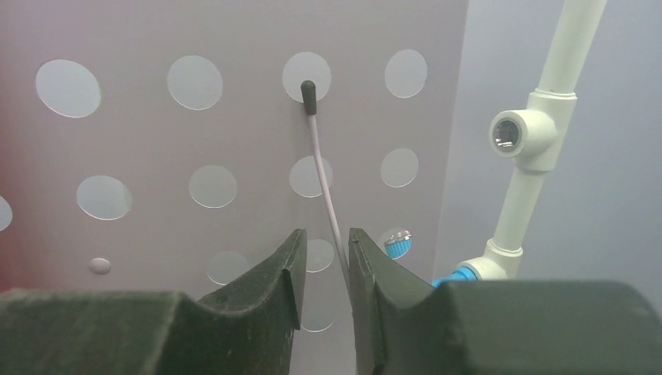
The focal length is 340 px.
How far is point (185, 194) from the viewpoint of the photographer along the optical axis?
142 millimetres

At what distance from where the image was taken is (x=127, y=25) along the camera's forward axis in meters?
0.114

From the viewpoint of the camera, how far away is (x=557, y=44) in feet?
0.834

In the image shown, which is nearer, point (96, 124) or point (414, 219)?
point (96, 124)

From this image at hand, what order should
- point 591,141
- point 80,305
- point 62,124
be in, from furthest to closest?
point 591,141 → point 62,124 → point 80,305

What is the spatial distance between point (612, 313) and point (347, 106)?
0.119 metres

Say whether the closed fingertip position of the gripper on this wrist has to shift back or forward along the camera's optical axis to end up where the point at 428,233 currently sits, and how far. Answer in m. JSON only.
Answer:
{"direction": "forward", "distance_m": 0.030}

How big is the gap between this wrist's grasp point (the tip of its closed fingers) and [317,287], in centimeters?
4.3

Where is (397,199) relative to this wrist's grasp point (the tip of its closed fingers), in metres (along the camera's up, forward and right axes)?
(0.015, 0.016, 0.034)

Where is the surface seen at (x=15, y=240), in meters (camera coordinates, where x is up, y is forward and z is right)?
(-0.020, 0.134, -0.126)

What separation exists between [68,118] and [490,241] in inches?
13.67

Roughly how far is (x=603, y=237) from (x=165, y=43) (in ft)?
1.551

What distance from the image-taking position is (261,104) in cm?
13.2

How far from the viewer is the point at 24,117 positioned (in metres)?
0.118

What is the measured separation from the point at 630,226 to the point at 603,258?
0.048 m

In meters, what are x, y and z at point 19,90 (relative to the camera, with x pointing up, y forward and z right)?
(0.034, 0.115, -0.107)

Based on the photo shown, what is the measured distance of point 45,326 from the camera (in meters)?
0.032

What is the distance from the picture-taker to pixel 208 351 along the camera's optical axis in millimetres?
44

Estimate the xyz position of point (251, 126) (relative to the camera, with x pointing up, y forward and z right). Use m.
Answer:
(0.026, 0.135, -0.032)

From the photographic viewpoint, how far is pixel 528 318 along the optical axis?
32 mm

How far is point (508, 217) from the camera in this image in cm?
31.9

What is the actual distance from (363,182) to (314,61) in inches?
2.24

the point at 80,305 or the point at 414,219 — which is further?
the point at 414,219

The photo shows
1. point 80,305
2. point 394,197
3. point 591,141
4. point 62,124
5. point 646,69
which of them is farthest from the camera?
point 591,141

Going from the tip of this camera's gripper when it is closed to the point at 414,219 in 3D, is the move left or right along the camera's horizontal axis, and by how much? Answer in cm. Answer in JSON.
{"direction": "right", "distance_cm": 4.4}

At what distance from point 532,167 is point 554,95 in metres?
0.059

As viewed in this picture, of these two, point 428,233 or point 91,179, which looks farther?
point 428,233
